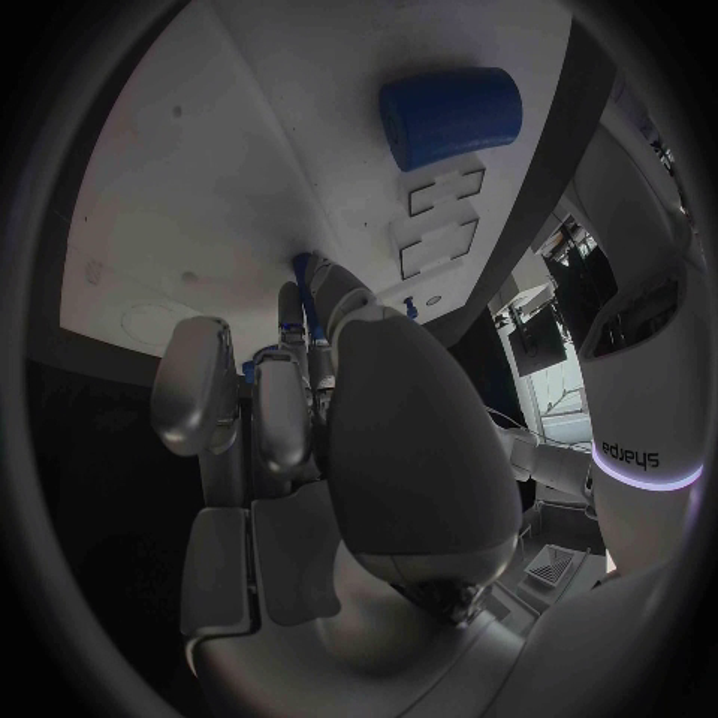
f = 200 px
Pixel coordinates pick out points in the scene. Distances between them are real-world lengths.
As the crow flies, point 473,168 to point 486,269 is 20 cm.
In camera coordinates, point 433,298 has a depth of 26 cm.
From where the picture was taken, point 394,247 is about 15 cm away.
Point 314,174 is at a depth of 9 cm.
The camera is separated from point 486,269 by 25 cm.
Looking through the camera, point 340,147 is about 8 cm away.
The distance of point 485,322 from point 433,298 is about 118 cm.
